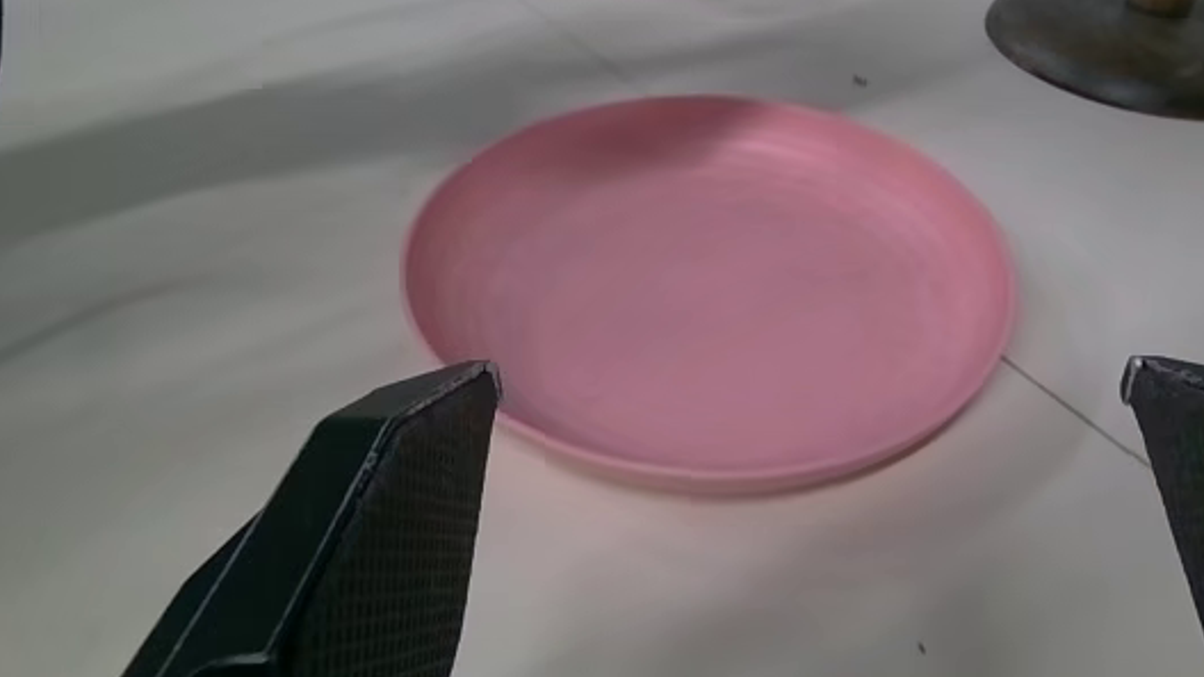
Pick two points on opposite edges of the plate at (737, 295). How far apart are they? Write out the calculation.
Physical size ≈ 18.9 cm
Opposite edges: (407, 295), (1013, 295)
Size in pixels = 1013 − 407 = 606 px
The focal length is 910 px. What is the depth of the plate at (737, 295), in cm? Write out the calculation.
Depth = focal length × physical size ÷ size in pixels = 910 × 18.9 ÷ 606 = 28.4 cm
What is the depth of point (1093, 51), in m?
0.433
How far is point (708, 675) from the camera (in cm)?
20.4
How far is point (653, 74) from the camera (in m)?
0.433
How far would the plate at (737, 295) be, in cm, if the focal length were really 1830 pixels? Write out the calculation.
Depth = focal length × physical size ÷ size in pixels = 1830 × 18.9 ÷ 606 = 57.1 cm
